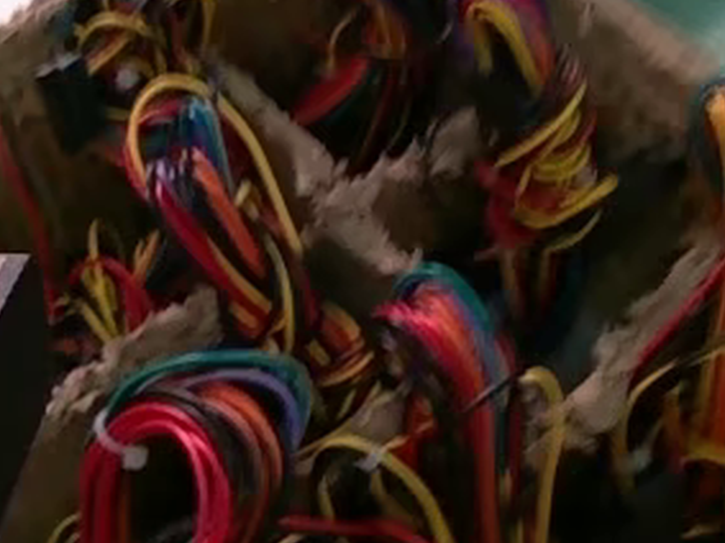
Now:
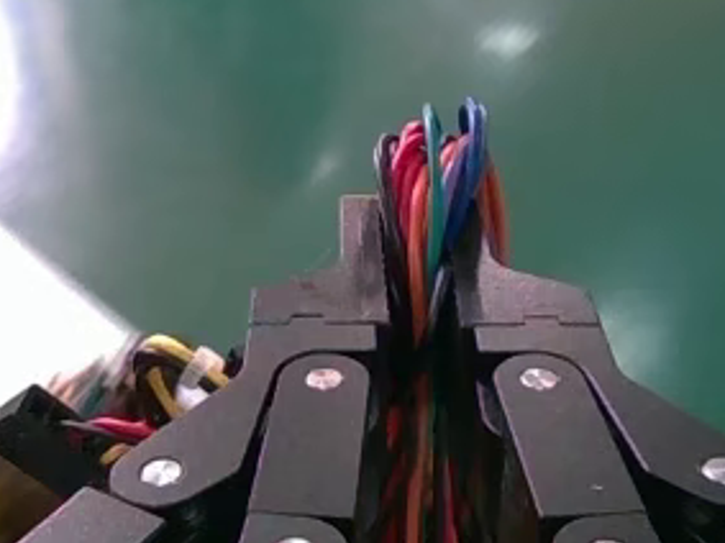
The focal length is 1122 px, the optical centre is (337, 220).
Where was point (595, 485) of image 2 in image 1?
on the gripper
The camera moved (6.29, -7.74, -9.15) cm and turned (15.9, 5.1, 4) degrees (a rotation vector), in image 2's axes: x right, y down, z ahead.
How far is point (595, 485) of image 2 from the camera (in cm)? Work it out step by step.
Match in image 1: it moves with the camera, so can't triangulate
Depth ≈ 9.7 cm
